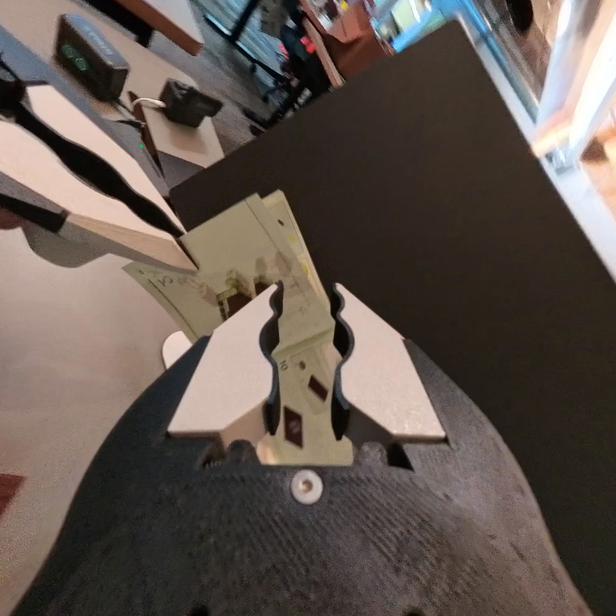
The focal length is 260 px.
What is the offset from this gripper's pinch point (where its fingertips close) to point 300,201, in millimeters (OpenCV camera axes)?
(-7, -78, 73)

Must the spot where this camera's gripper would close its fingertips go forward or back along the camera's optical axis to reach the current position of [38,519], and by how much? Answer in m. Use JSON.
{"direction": "forward", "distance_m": 0.061}

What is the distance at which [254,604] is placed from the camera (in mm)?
37

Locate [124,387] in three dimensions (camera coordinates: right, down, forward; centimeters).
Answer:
(-20.6, 8.9, 29.0)

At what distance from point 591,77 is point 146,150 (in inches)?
195.30

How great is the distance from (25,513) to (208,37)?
3229 mm

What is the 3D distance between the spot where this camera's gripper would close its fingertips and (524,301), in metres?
0.16

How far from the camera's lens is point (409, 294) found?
208mm

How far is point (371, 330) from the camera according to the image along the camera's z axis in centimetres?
9.7

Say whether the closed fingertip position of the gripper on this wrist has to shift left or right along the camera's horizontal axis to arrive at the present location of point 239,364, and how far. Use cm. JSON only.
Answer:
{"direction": "left", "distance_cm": 2.2}

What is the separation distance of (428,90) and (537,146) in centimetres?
557.3

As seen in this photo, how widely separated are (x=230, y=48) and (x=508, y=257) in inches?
134.22

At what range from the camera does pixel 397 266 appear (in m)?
0.21

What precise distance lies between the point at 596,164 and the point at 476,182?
19.330 feet

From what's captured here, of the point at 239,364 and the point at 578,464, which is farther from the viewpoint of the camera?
the point at 578,464

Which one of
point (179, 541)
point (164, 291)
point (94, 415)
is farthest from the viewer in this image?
point (94, 415)

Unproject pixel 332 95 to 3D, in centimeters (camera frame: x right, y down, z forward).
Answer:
(2.1, -18.0, 21.9)

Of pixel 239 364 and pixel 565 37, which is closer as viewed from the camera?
pixel 239 364

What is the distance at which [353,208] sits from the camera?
0.710 ft

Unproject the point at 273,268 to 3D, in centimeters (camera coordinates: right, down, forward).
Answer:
(-2.1, -2.5, 16.2)

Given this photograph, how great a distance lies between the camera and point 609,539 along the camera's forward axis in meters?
0.18

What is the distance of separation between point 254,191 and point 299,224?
0.05 metres

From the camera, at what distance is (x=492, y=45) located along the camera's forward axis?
3989mm

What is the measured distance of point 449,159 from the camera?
200 millimetres

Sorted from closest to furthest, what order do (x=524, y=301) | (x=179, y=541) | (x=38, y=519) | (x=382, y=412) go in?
(x=179, y=541)
(x=382, y=412)
(x=524, y=301)
(x=38, y=519)

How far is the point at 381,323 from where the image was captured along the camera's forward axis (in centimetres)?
10.1

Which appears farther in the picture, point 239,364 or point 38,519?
point 38,519
